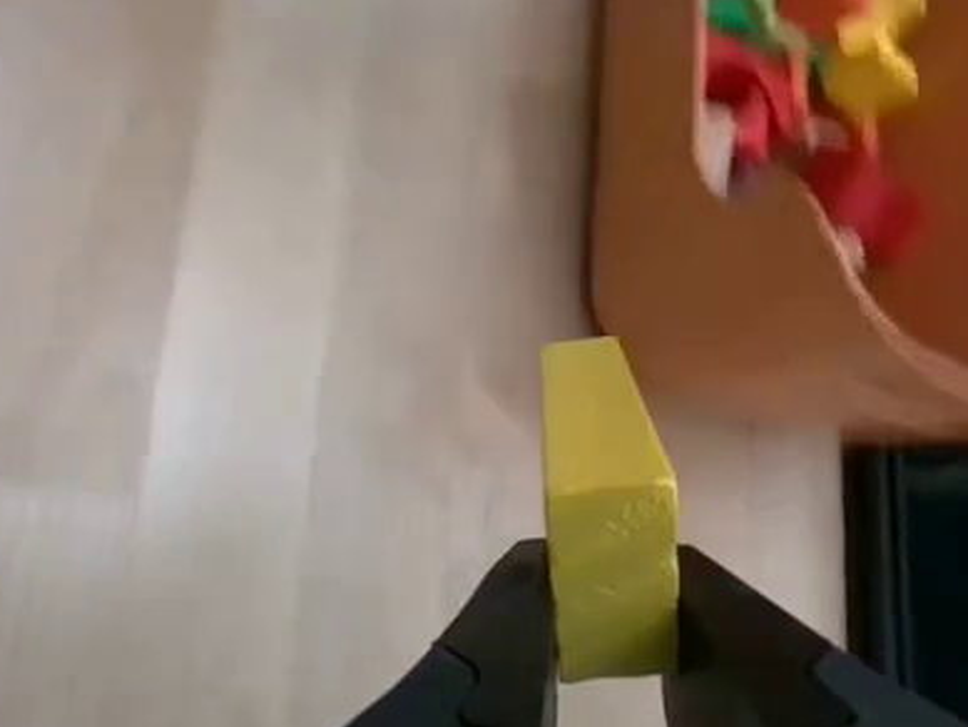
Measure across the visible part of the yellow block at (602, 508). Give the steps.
Actual span ≈ 1.4 cm
Edge pixels: (547, 511), (678, 504)
Span in pixels = sqrt((678 - 547)^2 + (511 - 504)^2) = 131 px
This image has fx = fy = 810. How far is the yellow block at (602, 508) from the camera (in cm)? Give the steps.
Distance = focal length * actual span / span in pixels = 810 * 1.4 / 131 = 8.7 cm
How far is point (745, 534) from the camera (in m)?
0.339
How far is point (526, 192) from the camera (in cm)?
30.4
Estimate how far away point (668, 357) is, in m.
0.284
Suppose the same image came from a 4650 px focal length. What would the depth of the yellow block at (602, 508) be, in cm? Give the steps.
Distance = focal length * actual span / span in pixels = 4650 * 1.4 / 131 = 49.7 cm
